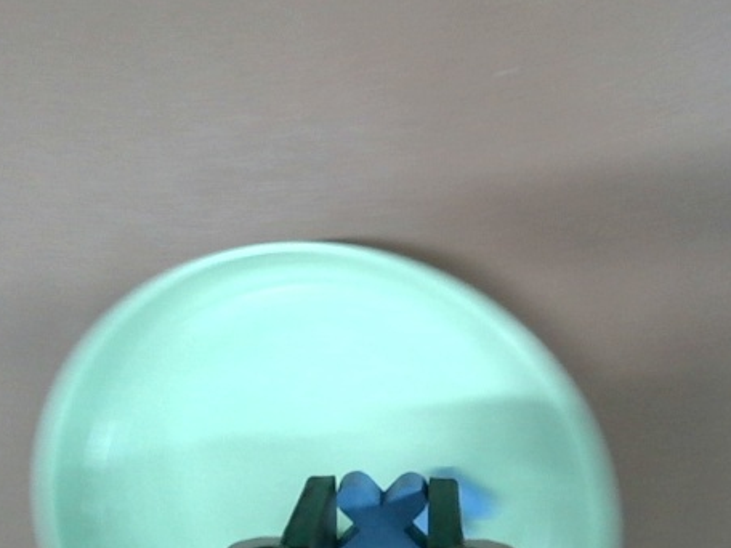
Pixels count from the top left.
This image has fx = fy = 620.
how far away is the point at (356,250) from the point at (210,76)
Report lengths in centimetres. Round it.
About 9 centimetres, straight-line.

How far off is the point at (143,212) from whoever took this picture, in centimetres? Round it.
I'd estimate 24 centimetres.

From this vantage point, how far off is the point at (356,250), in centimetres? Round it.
Close to 19 centimetres.

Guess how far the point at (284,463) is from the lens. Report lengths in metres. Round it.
Estimated at 0.23 metres.

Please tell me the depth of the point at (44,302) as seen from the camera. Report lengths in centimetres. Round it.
25 centimetres from the camera.

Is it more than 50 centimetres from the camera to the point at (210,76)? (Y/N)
N

